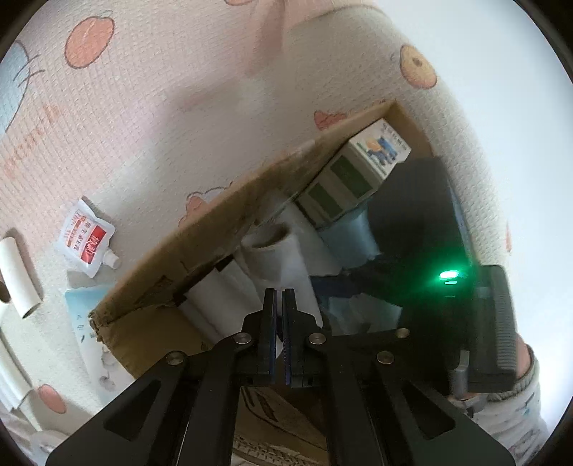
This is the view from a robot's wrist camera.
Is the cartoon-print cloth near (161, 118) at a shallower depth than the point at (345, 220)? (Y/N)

N

